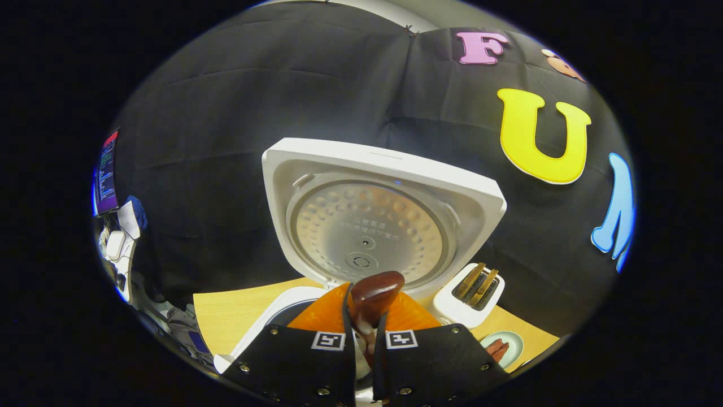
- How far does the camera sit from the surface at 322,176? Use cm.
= 14.5
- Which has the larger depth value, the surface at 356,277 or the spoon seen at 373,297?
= surface at 356,277
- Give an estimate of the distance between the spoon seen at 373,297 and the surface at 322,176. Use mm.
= 110
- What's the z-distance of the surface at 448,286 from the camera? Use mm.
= 289
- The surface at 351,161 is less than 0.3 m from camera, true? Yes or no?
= yes
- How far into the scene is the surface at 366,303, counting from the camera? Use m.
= 0.084
